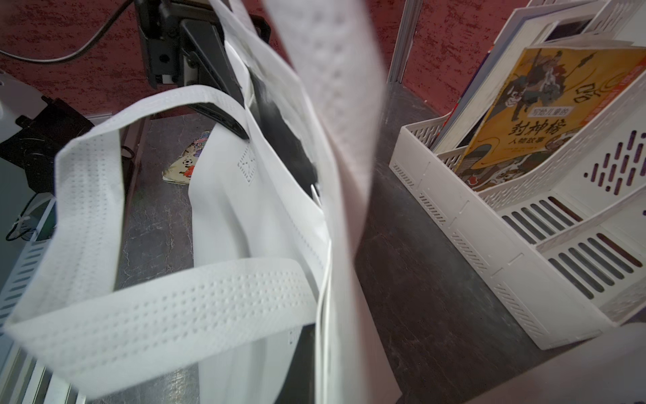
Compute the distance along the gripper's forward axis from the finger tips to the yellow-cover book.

0.224 metres

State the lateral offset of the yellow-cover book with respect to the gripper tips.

Right: 0.276 metres

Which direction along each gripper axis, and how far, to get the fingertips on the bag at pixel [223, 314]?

Left: 0.034 metres; up: 0.018 metres; back: 0.009 metres

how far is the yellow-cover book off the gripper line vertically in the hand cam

Up: 0.083 metres

